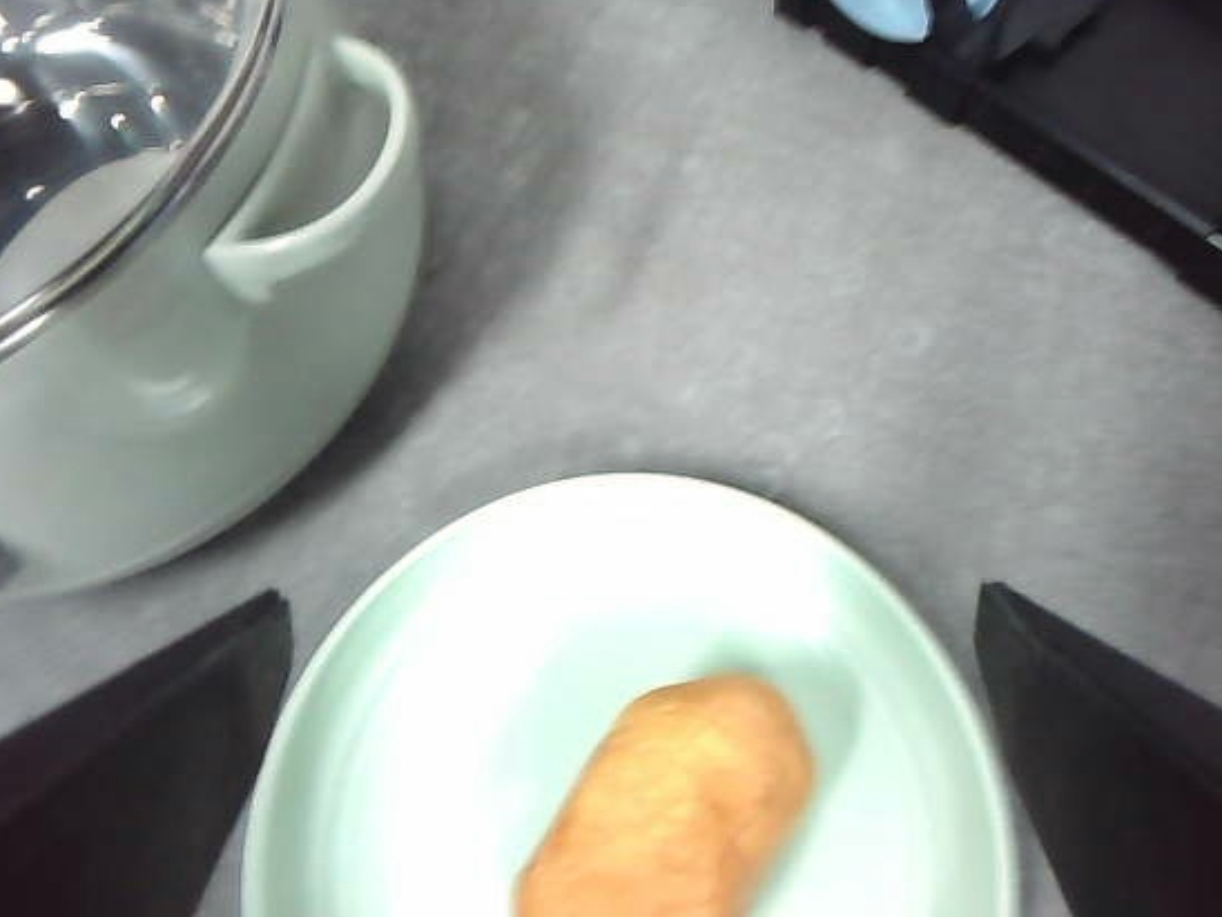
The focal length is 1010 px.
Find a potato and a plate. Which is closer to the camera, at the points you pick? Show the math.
Potato: at (676, 817), depth ≈ 23.7 cm
Plate: at (440, 728), depth ≈ 30.5 cm
Depths: 23.7 < 30.5
Closer: potato
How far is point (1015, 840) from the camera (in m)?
0.28
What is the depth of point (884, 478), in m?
0.33
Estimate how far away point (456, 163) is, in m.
0.40
